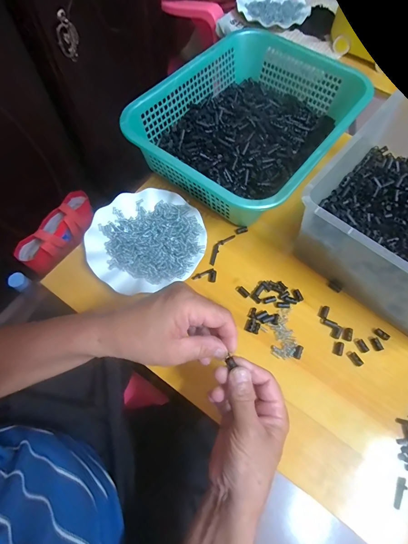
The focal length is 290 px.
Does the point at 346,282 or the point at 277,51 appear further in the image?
the point at 277,51

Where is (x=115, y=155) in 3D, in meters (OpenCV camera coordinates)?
(-0.275, -0.359, 0.905)

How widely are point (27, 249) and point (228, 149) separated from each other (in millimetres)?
620

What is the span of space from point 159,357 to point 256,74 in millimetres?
642

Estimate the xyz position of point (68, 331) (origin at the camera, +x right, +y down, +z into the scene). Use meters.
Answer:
(-0.130, 0.057, 0.281)

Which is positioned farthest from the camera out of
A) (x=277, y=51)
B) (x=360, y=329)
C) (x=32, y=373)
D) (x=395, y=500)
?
(x=277, y=51)

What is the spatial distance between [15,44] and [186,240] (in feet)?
1.607

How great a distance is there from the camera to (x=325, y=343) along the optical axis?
419 millimetres

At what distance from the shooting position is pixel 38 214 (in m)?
0.835

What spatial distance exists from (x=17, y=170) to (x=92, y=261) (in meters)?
0.476

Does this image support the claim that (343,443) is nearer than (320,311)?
Yes

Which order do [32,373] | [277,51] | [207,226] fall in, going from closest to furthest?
[32,373] < [207,226] < [277,51]

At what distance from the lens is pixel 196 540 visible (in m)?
0.271

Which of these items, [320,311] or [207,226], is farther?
[207,226]

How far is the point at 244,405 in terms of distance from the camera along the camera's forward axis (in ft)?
0.920

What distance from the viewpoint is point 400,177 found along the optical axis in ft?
1.552

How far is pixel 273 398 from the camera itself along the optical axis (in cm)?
30.1

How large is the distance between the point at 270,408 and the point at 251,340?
12.7cm

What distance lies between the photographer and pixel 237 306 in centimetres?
43.9

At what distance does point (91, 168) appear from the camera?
885 millimetres

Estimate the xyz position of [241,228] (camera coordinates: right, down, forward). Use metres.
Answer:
(0.063, -0.073, 0.494)

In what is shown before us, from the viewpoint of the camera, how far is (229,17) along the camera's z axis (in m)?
0.762

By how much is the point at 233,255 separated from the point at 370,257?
204 mm
